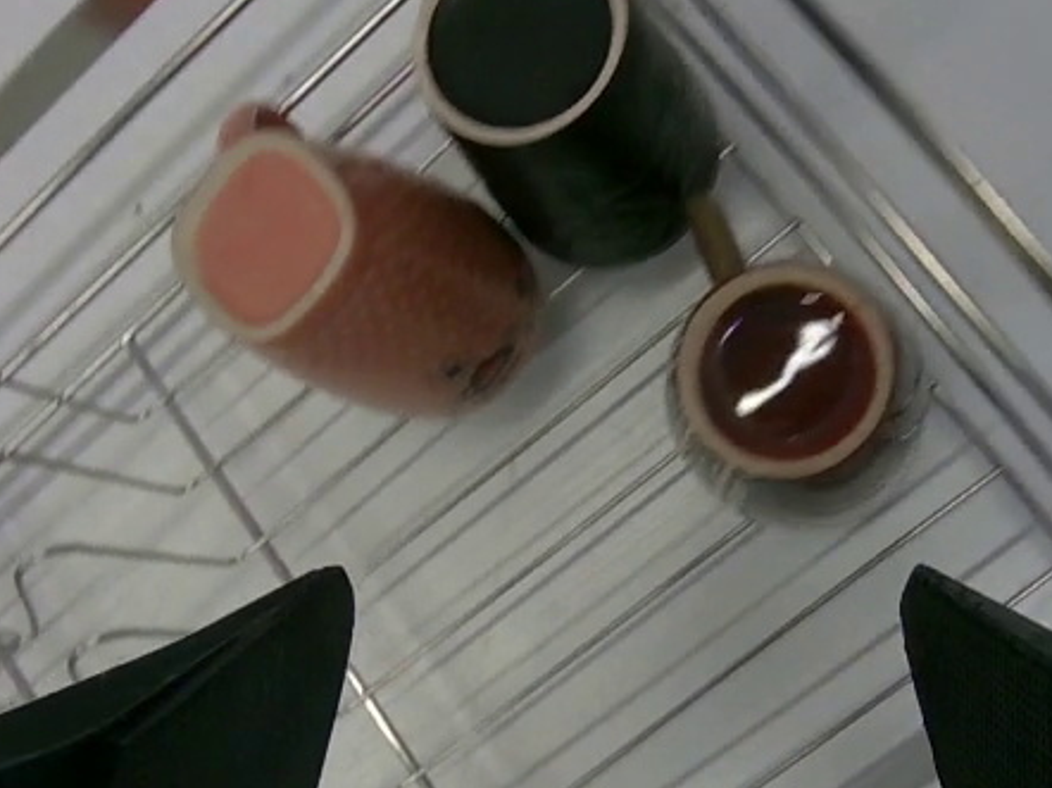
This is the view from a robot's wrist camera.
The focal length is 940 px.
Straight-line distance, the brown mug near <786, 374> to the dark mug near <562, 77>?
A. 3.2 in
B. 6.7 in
A. 3.2 in
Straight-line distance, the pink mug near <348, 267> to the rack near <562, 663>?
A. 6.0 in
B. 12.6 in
A. 6.0 in
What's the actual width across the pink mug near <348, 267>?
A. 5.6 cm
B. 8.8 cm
A. 5.6 cm
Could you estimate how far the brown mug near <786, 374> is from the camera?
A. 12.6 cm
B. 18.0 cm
B. 18.0 cm
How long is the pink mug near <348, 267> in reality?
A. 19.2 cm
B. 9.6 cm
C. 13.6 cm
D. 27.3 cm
B. 9.6 cm
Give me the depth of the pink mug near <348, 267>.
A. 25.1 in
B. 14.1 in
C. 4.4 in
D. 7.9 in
D. 7.9 in
